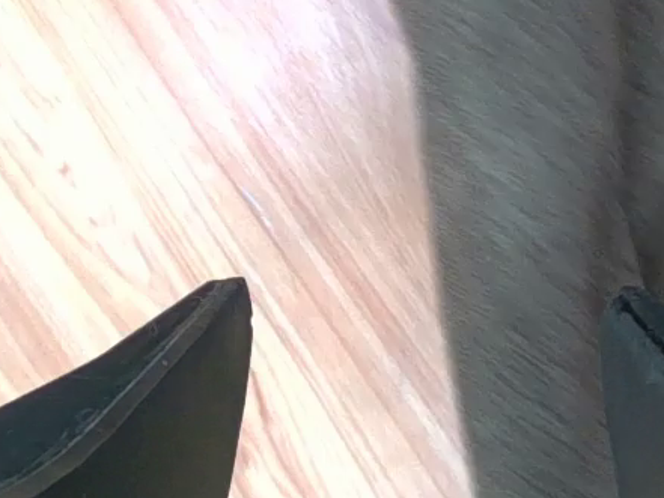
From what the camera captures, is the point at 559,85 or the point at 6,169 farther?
the point at 6,169

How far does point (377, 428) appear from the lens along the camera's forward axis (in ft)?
0.807

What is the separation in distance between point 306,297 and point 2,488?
0.551 ft

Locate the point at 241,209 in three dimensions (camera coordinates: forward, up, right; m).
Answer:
(0.245, 0.010, -0.022)

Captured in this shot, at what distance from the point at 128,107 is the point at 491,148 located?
9.4 centimetres

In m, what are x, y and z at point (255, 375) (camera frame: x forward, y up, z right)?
(0.254, -0.032, -0.019)

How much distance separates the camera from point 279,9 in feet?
0.759

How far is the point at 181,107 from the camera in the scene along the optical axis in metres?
0.244

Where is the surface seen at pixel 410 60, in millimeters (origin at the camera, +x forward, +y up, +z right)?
(223, 44, 19)

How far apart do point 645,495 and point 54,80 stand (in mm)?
191

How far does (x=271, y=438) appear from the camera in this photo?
0.840 ft

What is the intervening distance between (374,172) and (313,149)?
0.016 meters

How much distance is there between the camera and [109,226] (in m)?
0.258

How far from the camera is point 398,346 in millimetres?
240

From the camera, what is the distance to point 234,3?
0.769 feet

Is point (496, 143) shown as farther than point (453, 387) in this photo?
No

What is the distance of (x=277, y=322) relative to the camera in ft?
0.815

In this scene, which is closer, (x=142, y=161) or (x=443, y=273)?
(x=443, y=273)

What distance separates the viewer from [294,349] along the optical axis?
24.9 cm

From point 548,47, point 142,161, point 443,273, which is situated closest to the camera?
point 548,47

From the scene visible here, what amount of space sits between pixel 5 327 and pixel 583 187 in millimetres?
161

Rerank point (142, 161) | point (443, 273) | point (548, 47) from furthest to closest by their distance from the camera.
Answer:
point (142, 161) → point (443, 273) → point (548, 47)

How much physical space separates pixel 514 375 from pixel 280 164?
7.6 centimetres
